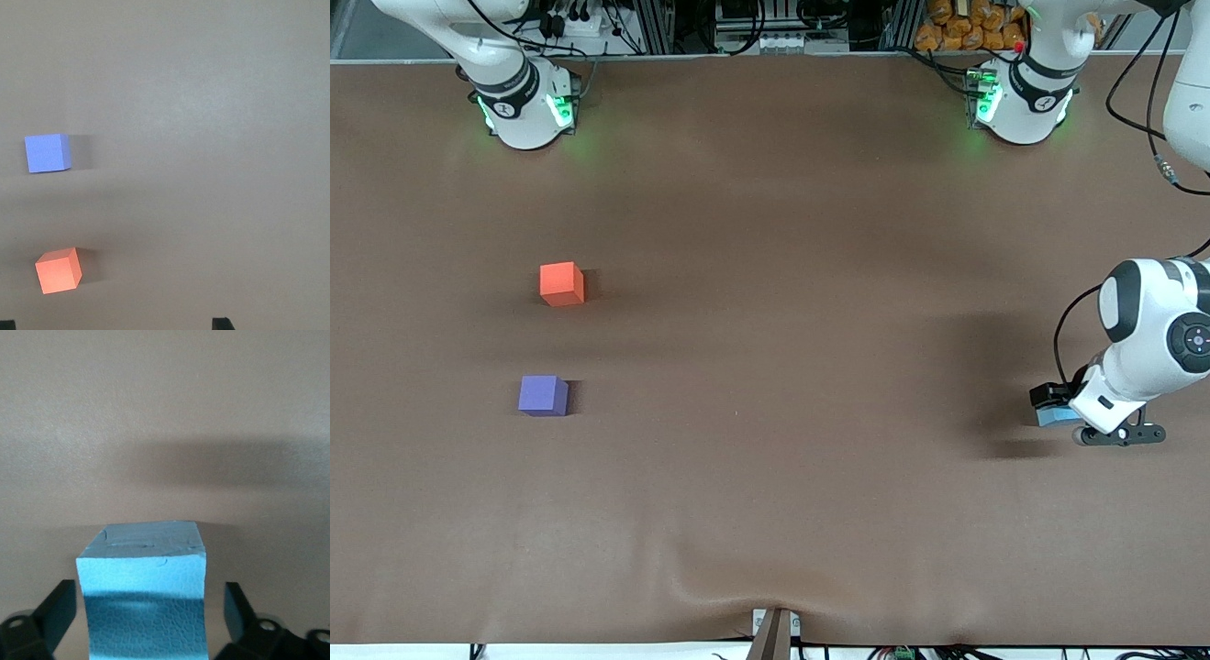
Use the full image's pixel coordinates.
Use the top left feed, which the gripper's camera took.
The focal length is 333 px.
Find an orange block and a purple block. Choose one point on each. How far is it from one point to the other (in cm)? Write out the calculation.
Orange block: at (58, 269), depth ~ 58.5 cm
Purple block: at (47, 151), depth ~ 54.2 cm
Difference in the image plane ~ 20.1 cm
Depth difference = 58.5 - 54.2 = 4.3 cm
Straight-line distance = sqrt(difference in the image plane**2 + depth difference**2) = sqrt(20.1**2 + 4.3**2) = 20.6 cm
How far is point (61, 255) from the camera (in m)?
0.603
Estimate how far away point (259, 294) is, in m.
0.651
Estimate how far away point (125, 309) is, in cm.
66.5
